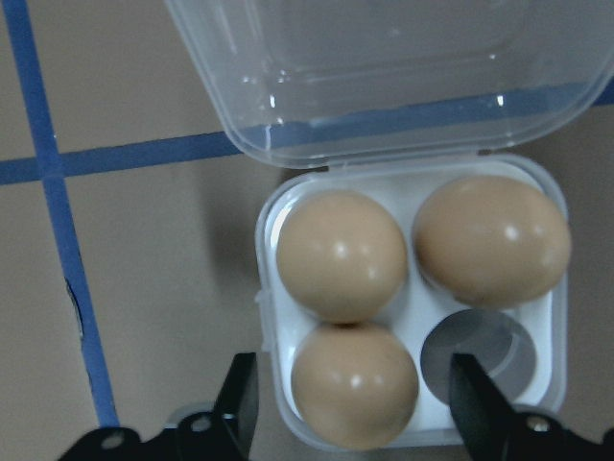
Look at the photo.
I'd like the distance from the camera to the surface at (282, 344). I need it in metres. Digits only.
0.160
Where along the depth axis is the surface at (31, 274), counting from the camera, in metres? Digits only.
0.196
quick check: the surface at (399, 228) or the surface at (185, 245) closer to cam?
surface at (399, 228)
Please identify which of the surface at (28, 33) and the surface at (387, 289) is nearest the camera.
surface at (387, 289)
